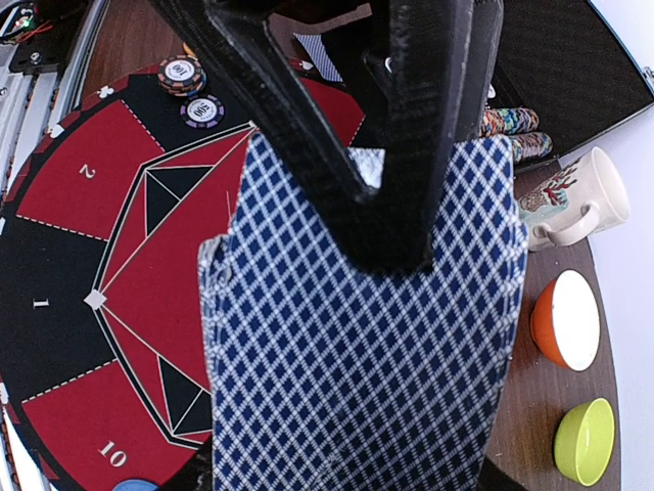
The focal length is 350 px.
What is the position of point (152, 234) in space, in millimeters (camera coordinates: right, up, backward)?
(-135, 6, -238)

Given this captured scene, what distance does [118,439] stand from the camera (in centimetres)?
18.2

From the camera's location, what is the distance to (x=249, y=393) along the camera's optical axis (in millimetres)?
61

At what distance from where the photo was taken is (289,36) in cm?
36.1

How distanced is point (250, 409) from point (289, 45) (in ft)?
1.297

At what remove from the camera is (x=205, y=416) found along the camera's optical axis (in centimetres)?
21.2

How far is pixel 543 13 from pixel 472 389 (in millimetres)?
634

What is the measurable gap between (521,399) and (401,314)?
0.371 meters

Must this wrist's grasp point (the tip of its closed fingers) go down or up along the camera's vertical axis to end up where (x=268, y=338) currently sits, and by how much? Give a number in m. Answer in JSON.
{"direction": "up", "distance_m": 0.037}

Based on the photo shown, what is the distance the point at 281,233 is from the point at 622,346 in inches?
25.12

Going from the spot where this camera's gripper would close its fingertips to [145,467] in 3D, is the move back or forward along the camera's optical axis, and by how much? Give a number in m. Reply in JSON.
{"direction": "forward", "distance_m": 0.090}

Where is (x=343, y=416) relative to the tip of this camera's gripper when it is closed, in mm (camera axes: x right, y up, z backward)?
(1, 22, 31)

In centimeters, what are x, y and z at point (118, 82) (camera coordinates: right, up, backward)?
(-20.1, 15.1, -26.0)

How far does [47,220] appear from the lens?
0.205m

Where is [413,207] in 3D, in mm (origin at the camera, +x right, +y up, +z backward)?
(14, 6, -57)

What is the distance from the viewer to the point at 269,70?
5.9cm

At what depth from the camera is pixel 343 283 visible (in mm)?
64

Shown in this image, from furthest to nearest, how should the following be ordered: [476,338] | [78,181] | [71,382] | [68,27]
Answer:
[68,27], [78,181], [71,382], [476,338]

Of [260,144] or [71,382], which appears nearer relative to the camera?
[260,144]

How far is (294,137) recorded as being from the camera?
2.38 inches

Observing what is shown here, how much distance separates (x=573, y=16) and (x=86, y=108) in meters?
0.674

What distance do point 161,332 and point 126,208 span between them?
0.326 feet

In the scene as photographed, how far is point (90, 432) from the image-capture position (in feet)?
0.574

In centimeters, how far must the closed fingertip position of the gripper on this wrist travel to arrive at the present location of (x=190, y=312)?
17.4

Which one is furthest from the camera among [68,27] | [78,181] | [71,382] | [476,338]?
[68,27]

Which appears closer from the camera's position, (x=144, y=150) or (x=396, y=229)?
(x=396, y=229)

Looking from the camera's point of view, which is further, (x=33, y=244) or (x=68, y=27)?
(x=68, y=27)
